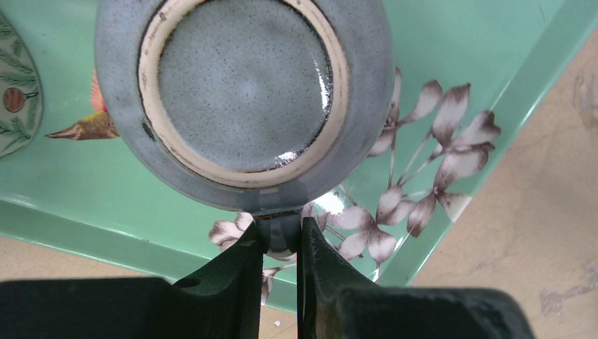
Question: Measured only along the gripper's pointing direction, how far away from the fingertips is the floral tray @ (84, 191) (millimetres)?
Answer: 33 millimetres more.

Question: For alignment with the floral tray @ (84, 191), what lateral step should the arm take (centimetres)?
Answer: 12.5 centimetres left or so.

